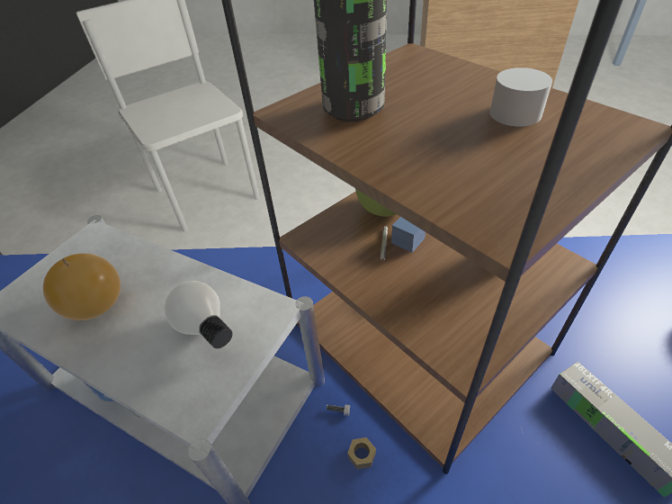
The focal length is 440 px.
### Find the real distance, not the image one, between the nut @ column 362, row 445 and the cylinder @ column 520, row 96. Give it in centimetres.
45.0

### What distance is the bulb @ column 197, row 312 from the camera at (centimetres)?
46.0

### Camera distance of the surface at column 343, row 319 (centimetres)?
71.3

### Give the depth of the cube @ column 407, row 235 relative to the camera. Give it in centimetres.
54.5

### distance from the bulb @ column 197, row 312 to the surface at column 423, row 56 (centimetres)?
40.1

